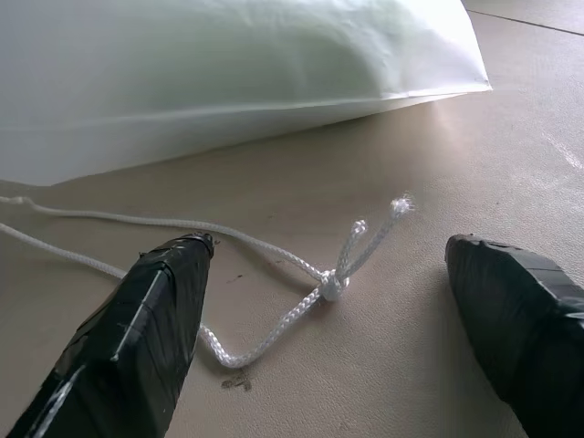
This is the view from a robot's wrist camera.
Along the camera's viewing axis, the spot at pixel [314, 181] is one hundred thirty-four millimetres out.
distance from the spot at pixel [161, 274] to the spot at pixel [514, 143] is roughly one hundred thirty-four millimetres
Between the spot at pixel [285, 347] and the spot at pixel [368, 68], the one closer to the camera is the spot at pixel [285, 347].
From where the picture was taken, the spot at pixel [161, 274] is about sixty-nine millimetres away.
The spot at pixel [368, 68] and the spot at pixel [285, 347] are ninety-six millimetres apart.
